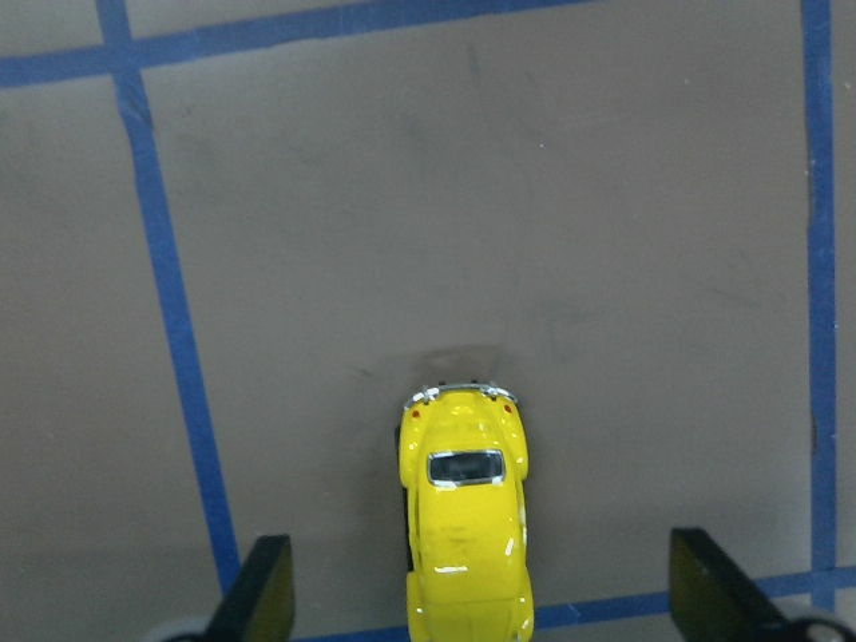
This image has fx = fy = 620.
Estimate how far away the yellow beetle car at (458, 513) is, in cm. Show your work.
True size ≈ 4.0 cm
Edge pixels: (405, 515), (524, 511)
Size in pixels = √((524 − 405)² + (515 − 511)²) = 119 px
Depth = focal length × true size / size in pixels = 620 × 4.0 / 119 = 20.8 cm
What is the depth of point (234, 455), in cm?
24.0
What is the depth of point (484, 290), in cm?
22.9
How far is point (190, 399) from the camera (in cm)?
23.6
